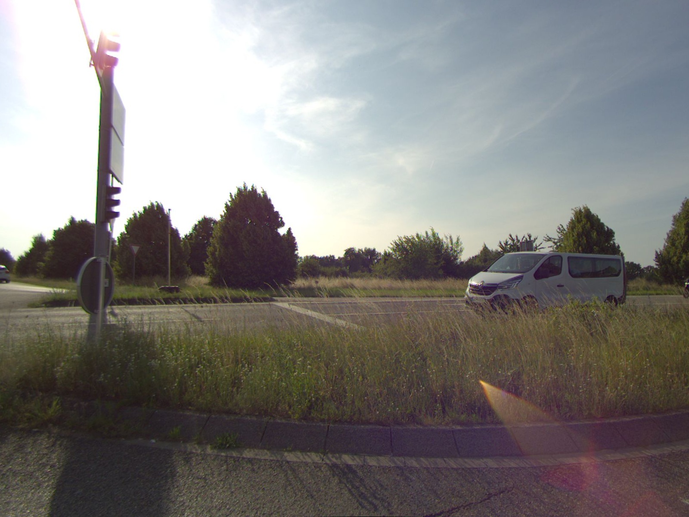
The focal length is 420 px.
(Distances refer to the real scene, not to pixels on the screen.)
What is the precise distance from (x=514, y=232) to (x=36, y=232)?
217 feet

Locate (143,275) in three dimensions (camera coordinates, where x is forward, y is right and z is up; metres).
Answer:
(40.16, -18.43, -1.46)

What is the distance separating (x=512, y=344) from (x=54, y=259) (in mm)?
55949

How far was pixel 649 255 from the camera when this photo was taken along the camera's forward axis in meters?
46.4

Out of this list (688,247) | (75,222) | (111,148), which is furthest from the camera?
(75,222)

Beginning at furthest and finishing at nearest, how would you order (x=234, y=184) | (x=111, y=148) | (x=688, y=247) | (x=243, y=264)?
(x=688, y=247), (x=234, y=184), (x=243, y=264), (x=111, y=148)

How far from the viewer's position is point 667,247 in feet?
149

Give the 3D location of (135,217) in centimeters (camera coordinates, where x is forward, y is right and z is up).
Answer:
(4165, -1984, 374)

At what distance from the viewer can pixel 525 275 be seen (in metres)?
11.4

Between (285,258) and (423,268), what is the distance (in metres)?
18.3

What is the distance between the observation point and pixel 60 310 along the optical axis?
11.0 meters

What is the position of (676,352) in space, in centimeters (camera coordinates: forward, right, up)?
(555, 455, -123)

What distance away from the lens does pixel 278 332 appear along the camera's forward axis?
5827 mm

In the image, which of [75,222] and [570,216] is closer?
[570,216]

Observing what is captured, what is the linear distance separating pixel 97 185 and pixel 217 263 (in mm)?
19168

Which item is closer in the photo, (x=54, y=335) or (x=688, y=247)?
(x=54, y=335)

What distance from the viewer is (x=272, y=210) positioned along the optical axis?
32273 millimetres

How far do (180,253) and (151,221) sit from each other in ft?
13.0

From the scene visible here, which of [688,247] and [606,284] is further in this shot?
[688,247]

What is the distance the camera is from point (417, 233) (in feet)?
176

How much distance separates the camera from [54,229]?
5071cm

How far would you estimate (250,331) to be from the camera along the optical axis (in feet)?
18.5

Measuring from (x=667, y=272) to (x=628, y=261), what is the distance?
40.8 meters
